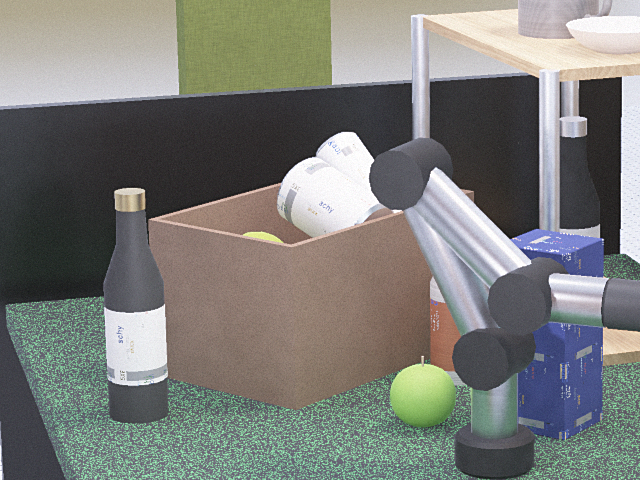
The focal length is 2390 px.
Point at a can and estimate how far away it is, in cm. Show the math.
Location: (325, 199)
Edge pixels: (311, 236), (349, 179)
Apparent span = sqrt((349 - 311)^2 + (236 - 179)^2) = 69 px
True span: about 7.2 cm
Distance = focal length * true span / apparent span = 2390 * 7.2 / 69 = 249.4 cm
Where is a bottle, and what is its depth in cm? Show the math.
Location: (135, 319)
Edge pixels: (129, 188), (139, 422)
Apparent span = sqrt((139 - 129)^2 + (422 - 188)^2) = 234 px
True span: about 23.5 cm
Distance = focal length * true span / apparent span = 2390 * 23.5 / 234 = 240.0 cm
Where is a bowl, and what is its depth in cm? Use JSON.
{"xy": [608, 34], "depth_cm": 249.8}
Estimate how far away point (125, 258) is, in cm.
236.1
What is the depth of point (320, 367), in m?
2.44
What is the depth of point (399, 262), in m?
2.52
